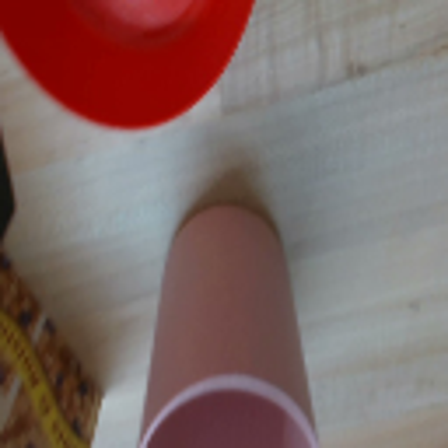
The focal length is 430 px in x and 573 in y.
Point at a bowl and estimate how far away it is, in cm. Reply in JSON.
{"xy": [131, 54], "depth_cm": 18.8}
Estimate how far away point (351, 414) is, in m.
0.286
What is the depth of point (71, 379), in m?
0.252
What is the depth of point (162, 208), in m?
0.228
